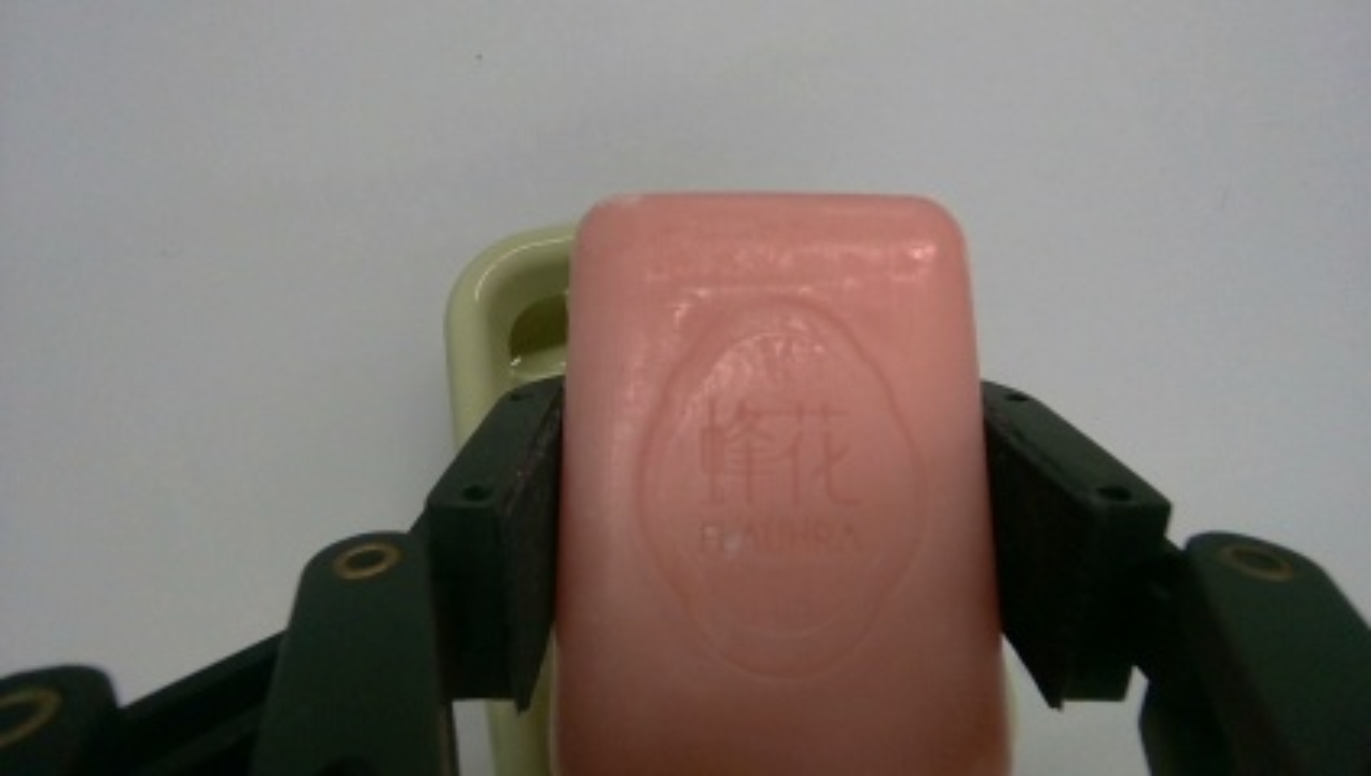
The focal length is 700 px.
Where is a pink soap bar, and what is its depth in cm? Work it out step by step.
Location: (777, 622)
Endpoints: (564, 485), (984, 485)
Size in the image = 984 - 564 = 420 px
Physical size ≈ 4.9 cm
Depth = focal length · physical size / size in the image = 700 · 4.9 / 420 = 8.2 cm
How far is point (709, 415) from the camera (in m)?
0.08
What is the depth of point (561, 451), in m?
0.08
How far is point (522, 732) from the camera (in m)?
0.09
